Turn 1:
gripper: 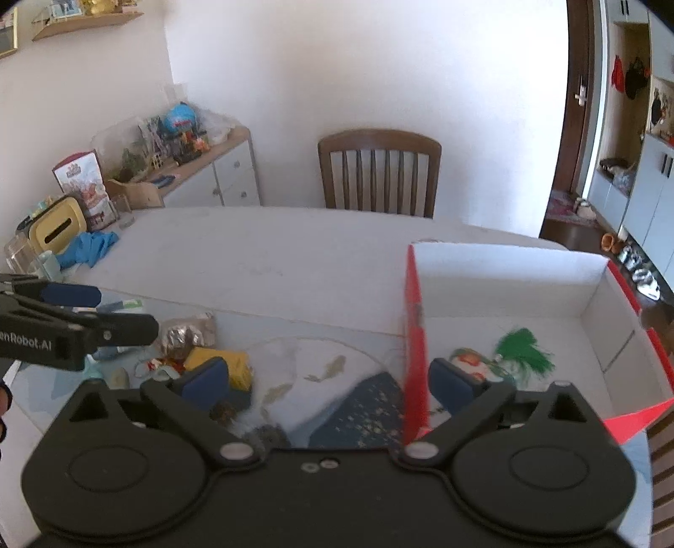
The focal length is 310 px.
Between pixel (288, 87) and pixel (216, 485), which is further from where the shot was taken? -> pixel (288, 87)
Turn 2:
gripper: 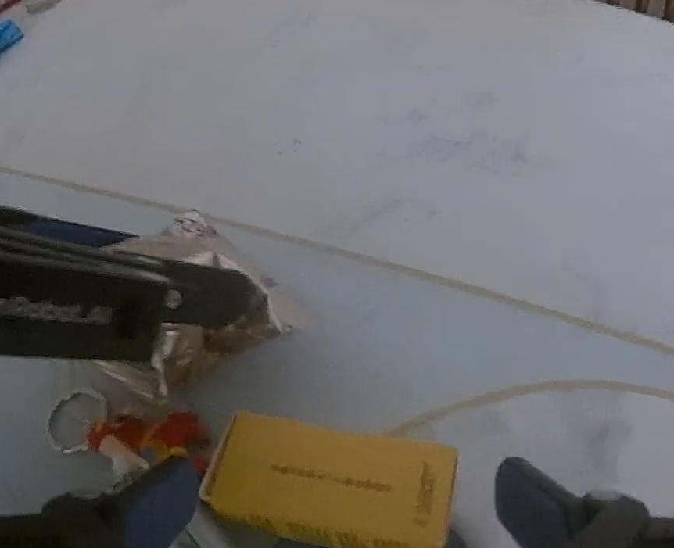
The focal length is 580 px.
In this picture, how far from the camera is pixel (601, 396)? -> about 0.199 m
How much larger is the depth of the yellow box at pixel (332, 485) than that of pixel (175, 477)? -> about 0.036 m
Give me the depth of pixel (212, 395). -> about 0.218 m
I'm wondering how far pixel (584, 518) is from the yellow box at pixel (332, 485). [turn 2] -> about 0.073 m
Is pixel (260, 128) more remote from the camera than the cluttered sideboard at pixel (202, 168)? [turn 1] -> yes
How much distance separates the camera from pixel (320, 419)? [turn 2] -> about 0.207 m
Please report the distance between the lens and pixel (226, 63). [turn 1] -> about 0.998 m
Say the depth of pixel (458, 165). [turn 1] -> about 1.108 m
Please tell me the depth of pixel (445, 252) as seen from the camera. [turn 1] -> about 0.326 m
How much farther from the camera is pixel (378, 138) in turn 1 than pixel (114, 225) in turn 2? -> 0.750 m
